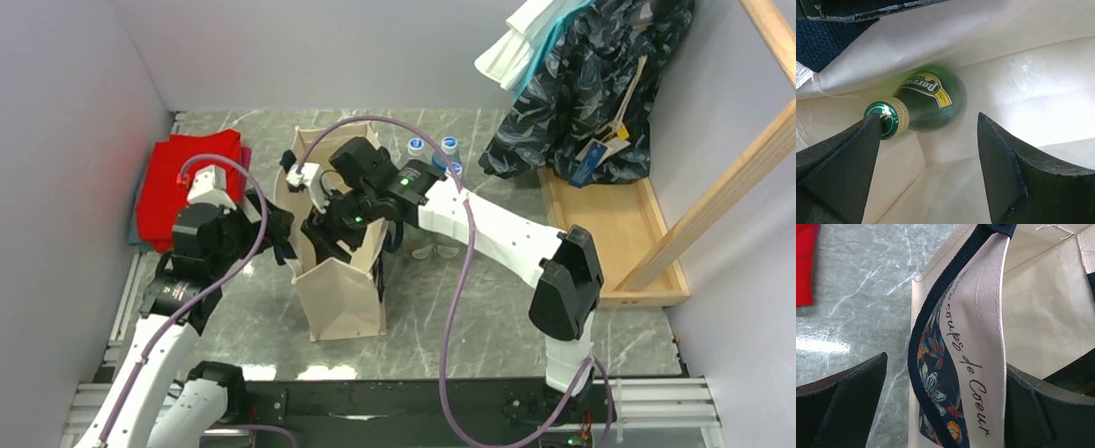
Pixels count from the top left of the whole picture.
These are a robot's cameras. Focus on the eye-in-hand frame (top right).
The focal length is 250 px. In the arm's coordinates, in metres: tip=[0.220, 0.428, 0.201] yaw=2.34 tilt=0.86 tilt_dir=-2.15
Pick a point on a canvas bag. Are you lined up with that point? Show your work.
Canvas bag: at (1056, 97)
Going straight down, the gripper lands at: (955, 103)
Error right in the picture ~ 0.109 m
Error up in the picture ~ 0.000 m
Picture right, in the arm's axes = (cos(yaw), sin(yaw)) = (cos(2.34), sin(2.34)) = (-0.696, 0.718)
Picture up, in the arm's axes = (-sin(yaw), cos(yaw)) = (-0.718, -0.696)
Move = error right * picture right + error up * picture up = 0.109 * (-0.696, 0.718) + 0.000 * (-0.718, -0.696) = (-0.076, 0.078) m
Target = tip + move = (0.220, 0.428) + (-0.076, 0.078) = (0.144, 0.506) m
Length of the move = sqrt((-0.076)**2 + 0.078**2) = 0.109 m
Lined up (within 0.02 m)? 0.109 >= 0.02, so no
